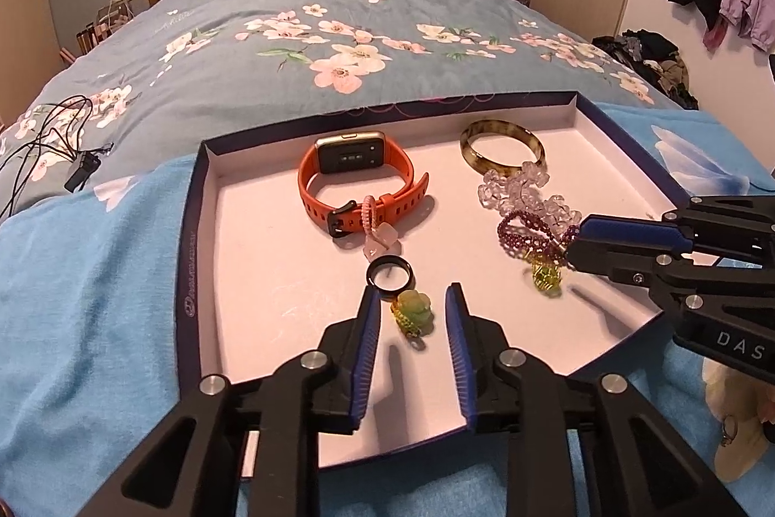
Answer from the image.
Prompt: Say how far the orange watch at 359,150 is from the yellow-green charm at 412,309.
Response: Just about 10.3 cm.

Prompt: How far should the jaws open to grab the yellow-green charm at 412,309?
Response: Something like 1.7 cm.

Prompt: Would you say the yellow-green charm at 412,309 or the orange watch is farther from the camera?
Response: The orange watch is further away.

